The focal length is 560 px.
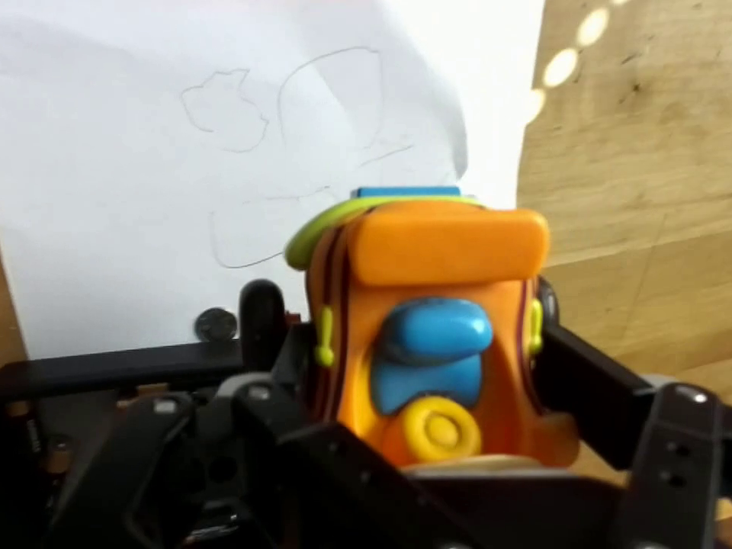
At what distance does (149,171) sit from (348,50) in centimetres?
11.3

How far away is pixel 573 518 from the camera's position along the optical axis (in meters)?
0.089

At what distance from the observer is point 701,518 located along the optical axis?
8.0cm

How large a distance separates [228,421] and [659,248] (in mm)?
345

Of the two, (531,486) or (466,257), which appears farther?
(466,257)

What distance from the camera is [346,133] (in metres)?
0.287

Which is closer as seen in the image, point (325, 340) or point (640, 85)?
point (325, 340)

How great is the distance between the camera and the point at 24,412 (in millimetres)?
281

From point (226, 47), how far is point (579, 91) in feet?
0.627

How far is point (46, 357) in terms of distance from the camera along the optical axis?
0.290 meters

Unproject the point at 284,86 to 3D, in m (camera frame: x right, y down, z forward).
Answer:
(-0.039, -0.091, 0.269)

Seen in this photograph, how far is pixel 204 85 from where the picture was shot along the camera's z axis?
258mm

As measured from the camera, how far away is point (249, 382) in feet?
0.402

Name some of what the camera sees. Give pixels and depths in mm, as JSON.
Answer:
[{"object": "car", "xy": [436, 245], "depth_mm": 132}, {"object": "box", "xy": [124, 367], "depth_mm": 274}]

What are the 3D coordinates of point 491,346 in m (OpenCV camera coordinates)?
(0.032, 0.018, 0.146)

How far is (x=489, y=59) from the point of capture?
29.4 centimetres

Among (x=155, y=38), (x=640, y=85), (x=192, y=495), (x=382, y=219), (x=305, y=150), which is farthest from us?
(x=640, y=85)

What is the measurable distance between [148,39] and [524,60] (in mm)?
188
